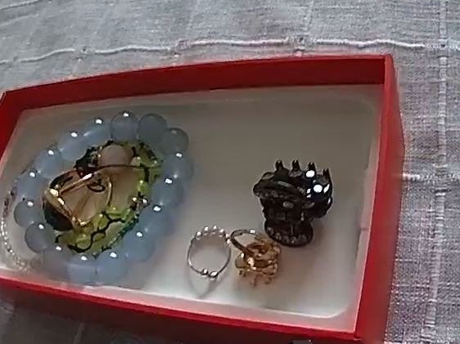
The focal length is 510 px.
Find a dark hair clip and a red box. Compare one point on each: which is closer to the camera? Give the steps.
Dark hair clip: at (293, 196), depth ≈ 15.0 cm
Red box: at (298, 100), depth ≈ 17.1 cm
Depths: 15.0 < 17.1
Closer: dark hair clip
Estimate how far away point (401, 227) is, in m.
0.18
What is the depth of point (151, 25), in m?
0.29
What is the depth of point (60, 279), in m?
0.18
